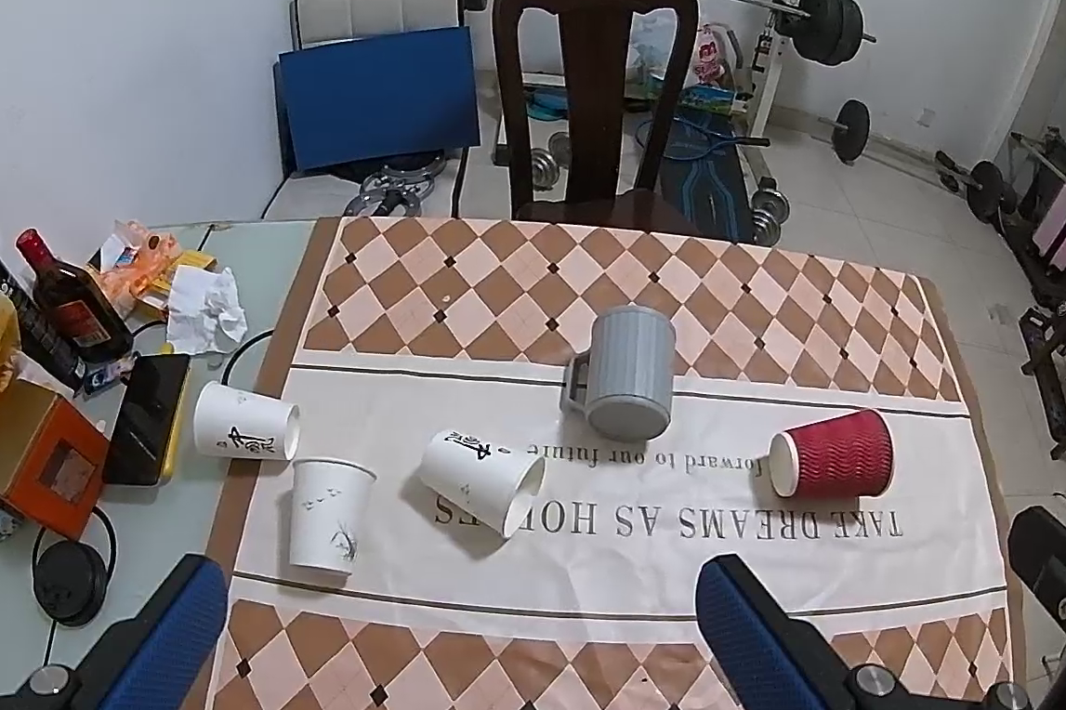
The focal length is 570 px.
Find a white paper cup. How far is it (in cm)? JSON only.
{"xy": [482, 481], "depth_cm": 44.5}
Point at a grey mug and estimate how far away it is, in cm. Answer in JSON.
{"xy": [627, 374], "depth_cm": 47.3}
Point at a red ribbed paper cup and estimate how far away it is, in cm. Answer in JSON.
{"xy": [833, 453], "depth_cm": 43.0}
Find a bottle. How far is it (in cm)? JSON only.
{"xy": [69, 304], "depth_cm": 51.9}
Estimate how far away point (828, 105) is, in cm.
195.7
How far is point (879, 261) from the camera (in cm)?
164.5
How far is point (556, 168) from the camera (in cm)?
159.3
